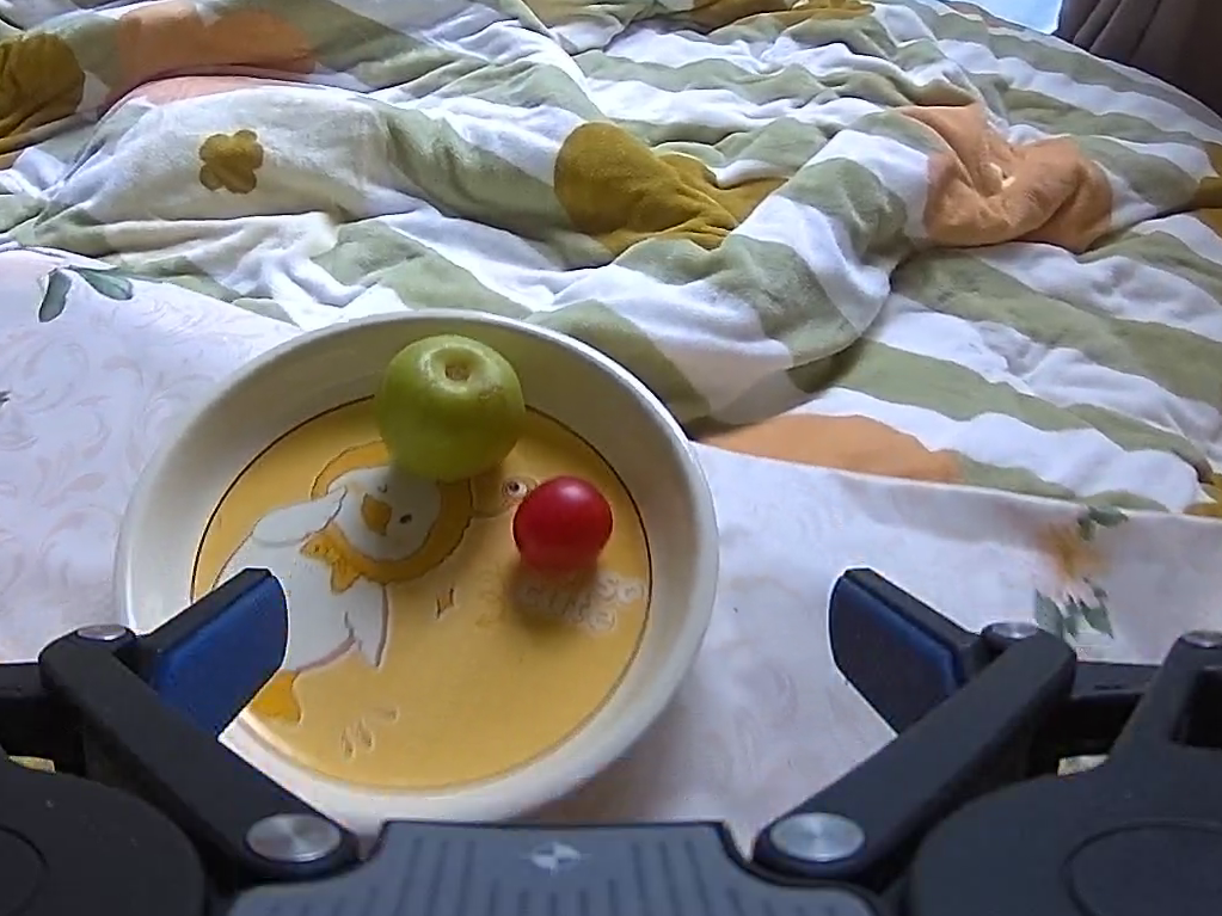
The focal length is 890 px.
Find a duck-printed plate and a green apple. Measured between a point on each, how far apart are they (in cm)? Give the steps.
Duck-printed plate: at (694, 541), depth ≈ 27.2 cm
Green apple: at (452, 405), depth ≈ 29.0 cm
Offset in the image plane ≈ 8.8 cm
Depth offset = 29.0 − 27.2 = 1.8 cm
Straight-line distance = √(offset in the image plane² + depth offset²) = √(8.8² + 1.8²) = 9.0 cm
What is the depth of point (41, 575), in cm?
29.5
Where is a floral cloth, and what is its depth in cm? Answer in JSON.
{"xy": [840, 541], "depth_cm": 31.3}
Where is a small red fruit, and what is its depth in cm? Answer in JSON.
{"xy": [562, 522], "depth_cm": 28.2}
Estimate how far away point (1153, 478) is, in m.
0.466
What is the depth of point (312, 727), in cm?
25.5
